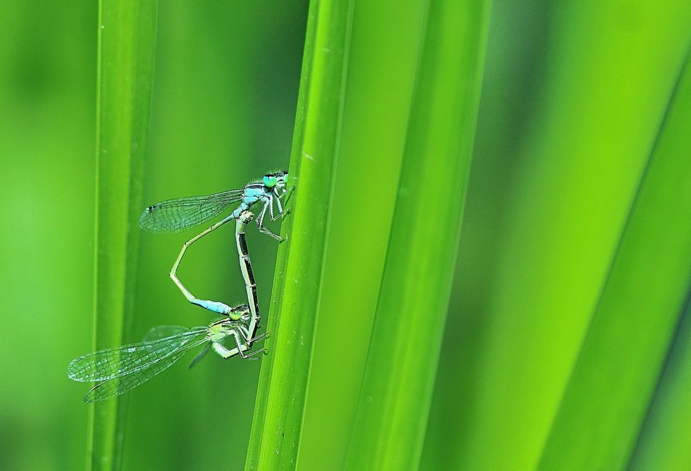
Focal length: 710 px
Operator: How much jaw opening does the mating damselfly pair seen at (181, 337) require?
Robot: About 23 mm
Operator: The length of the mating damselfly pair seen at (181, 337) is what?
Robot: About 38 mm
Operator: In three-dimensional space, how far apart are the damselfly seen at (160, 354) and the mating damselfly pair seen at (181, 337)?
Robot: About 4 mm
